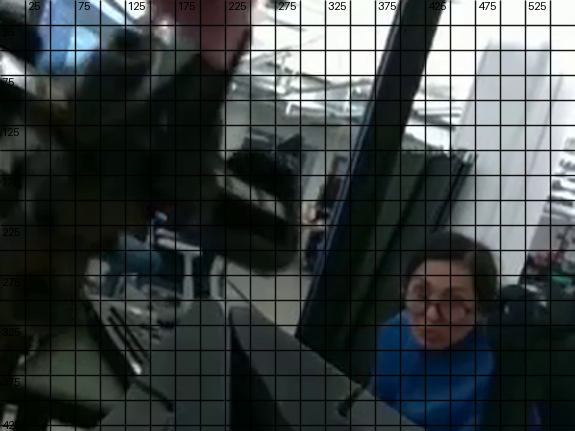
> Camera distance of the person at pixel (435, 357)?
Around 1.4 meters
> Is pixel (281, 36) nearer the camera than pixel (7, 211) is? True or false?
False
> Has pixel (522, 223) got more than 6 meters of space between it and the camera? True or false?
False
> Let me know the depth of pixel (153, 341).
Around 1.2 meters
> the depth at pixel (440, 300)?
Around 1.4 meters
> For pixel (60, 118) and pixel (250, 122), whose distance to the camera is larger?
Pixel (250, 122)
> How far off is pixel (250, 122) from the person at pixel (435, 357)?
Around 3.9 meters
